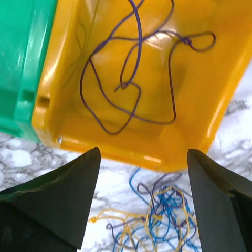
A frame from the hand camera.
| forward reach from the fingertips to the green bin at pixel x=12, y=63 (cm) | 7.7 |
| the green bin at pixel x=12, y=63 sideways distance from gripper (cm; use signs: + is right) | -11.8 |
